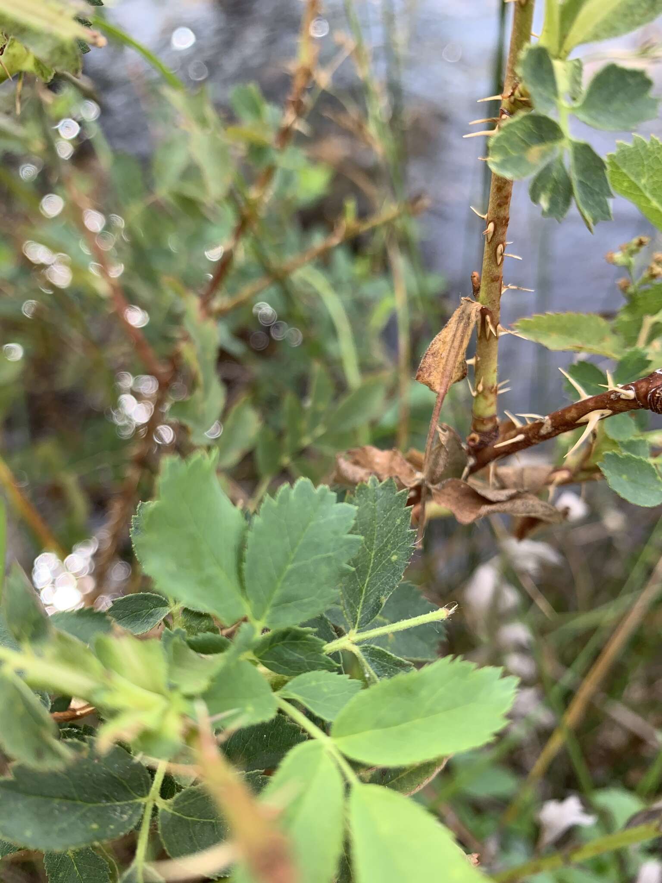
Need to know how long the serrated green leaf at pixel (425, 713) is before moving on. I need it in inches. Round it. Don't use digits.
one inch

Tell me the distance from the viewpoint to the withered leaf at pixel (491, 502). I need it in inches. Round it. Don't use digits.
seven inches

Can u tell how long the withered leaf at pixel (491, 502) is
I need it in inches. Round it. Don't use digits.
one inch

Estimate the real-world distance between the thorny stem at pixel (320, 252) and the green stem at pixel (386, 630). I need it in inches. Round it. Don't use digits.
seven inches

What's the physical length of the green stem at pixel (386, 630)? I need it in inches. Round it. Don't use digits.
one inch

